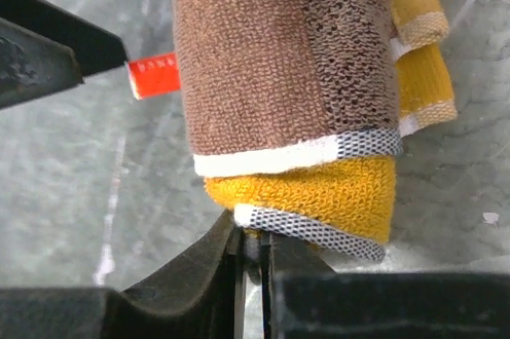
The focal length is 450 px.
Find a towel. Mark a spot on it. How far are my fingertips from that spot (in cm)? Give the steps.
Where the fingertips would meet: pixel (258, 213), depth ≈ 14.9 cm
Towel: pixel (311, 26), depth ≈ 10.8 cm
Forward = object depth − fingertip depth = 10.8 − 14.9 = -4.1 cm
Right of the fingertips ≈ 1.4 cm
Down from the fingertips ≈ -5.0 cm
Distance = √(forward² + right² + down²) = √((-4.1)² + 1.4² + (-5.0)²) = 6.6 cm
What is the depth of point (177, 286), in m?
0.077
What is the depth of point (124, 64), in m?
0.211
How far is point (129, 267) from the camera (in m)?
0.272
